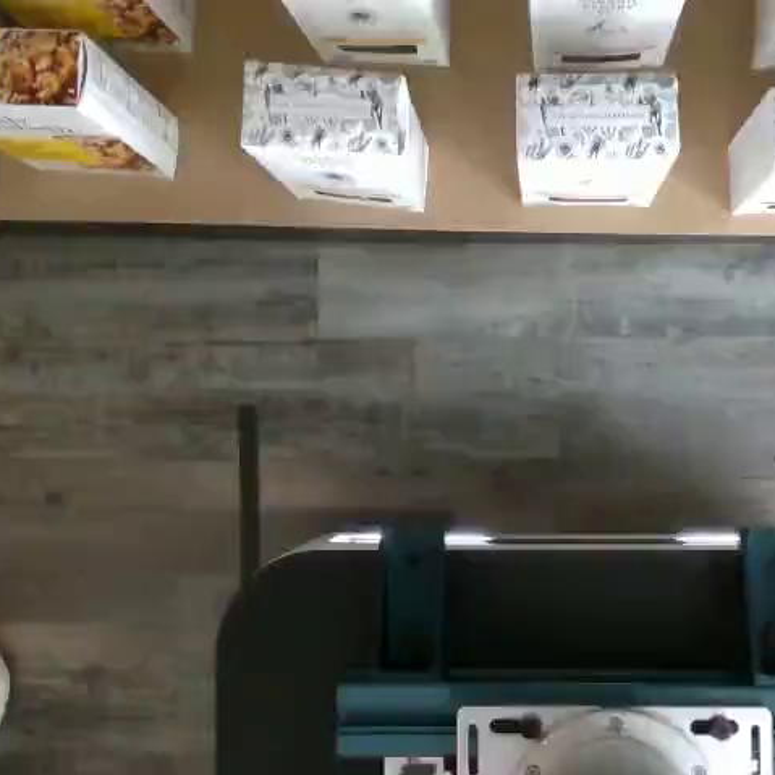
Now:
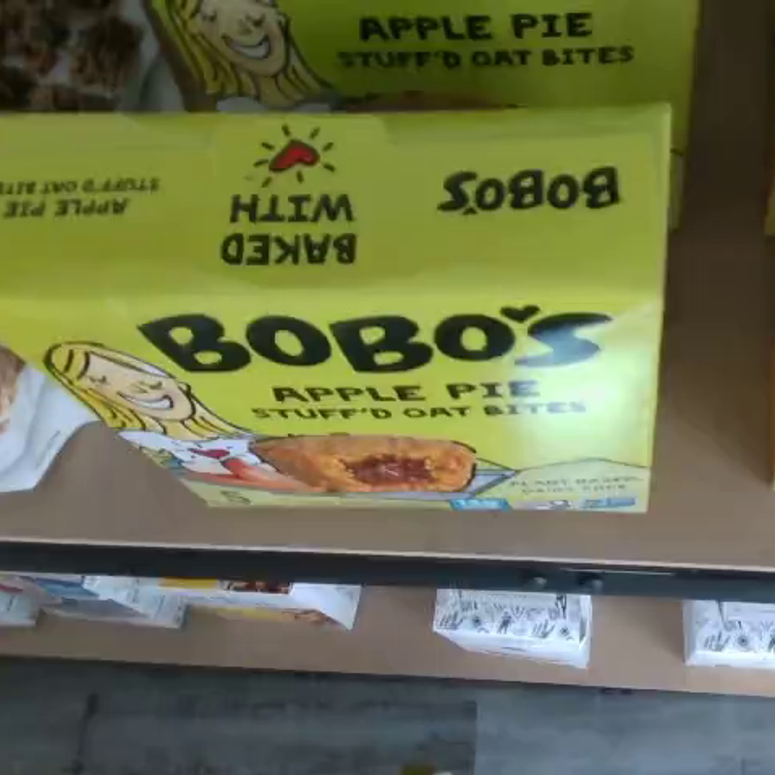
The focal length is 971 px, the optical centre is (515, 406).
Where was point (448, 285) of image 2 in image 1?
out of view
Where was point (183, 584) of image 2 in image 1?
out of view
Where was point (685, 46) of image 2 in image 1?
out of view
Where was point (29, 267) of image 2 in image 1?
out of view
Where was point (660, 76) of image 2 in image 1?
out of view
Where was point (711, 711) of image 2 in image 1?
[550, 257]
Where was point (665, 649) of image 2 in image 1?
[503, 191]
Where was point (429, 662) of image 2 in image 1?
[259, 211]
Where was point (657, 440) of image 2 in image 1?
out of view
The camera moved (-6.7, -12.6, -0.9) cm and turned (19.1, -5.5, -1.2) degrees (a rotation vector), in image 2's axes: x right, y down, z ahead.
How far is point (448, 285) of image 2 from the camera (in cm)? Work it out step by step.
Same point in image 1: out of view, so can't triangulate
Depth ≈ 20.0 cm
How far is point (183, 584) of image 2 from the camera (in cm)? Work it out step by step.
Same point in image 1: out of view, so can't triangulate
Depth ≈ 81.1 cm
